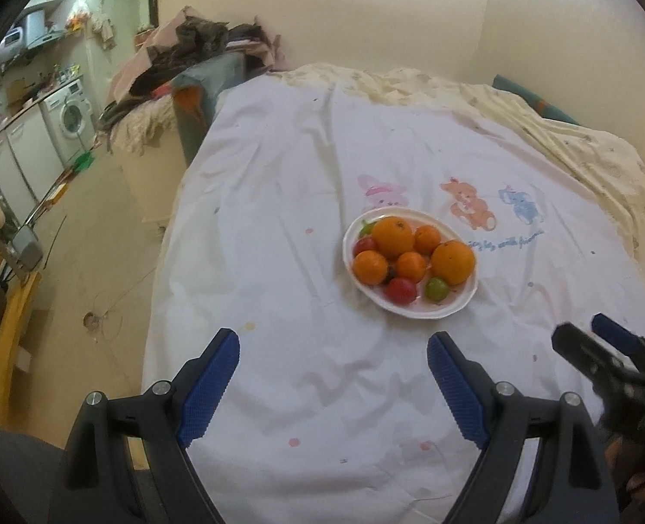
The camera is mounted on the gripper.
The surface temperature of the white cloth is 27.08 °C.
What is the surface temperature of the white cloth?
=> The surface temperature of the white cloth is 27.08 °C.
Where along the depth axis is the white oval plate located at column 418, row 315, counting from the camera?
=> Its depth is about 29.2 cm.
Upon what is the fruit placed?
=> On a white plate.
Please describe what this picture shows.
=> A plate of orange, red and green fruit rests on a white cloth with printed animal figures, with black and blue gripper jaws in the foreground and a washing machine in the background.
